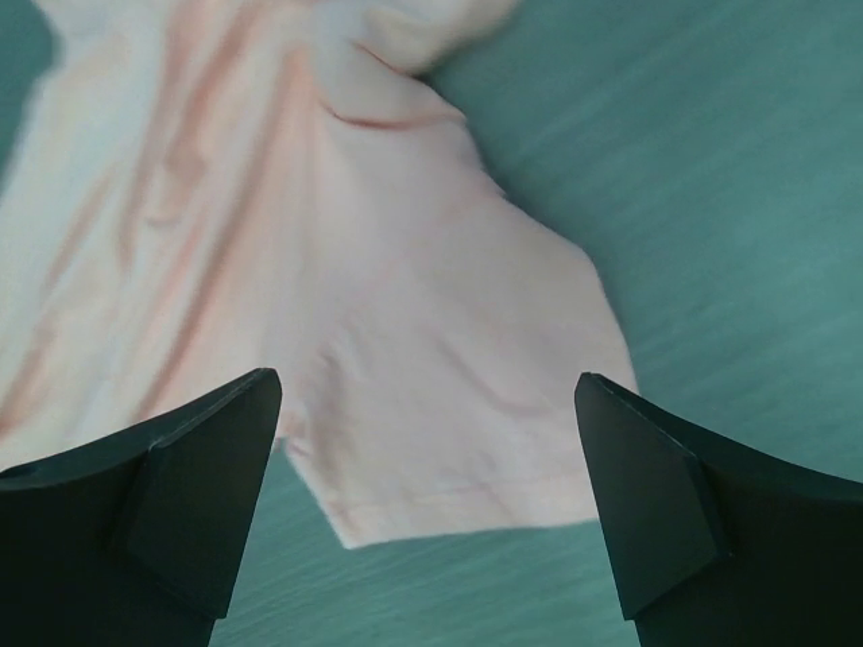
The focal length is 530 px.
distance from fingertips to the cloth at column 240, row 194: 20.0 cm.
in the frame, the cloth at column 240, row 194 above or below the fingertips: Above.
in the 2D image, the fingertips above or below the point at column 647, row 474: Above.
